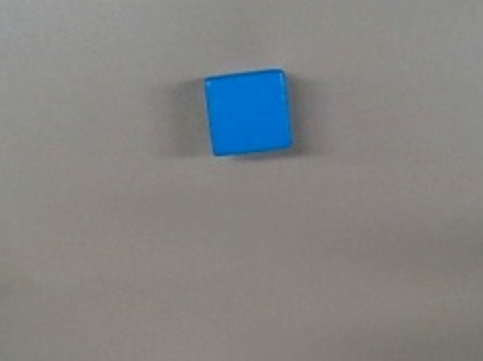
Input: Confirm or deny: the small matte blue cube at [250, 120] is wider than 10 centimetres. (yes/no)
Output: no
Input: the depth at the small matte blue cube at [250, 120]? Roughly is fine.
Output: around 49 centimetres
